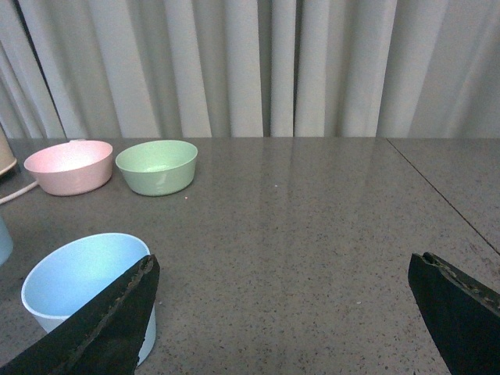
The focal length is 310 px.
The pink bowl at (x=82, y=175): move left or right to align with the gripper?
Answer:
right
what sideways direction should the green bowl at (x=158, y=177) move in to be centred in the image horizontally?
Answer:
right
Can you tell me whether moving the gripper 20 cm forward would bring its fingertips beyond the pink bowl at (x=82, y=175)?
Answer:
no
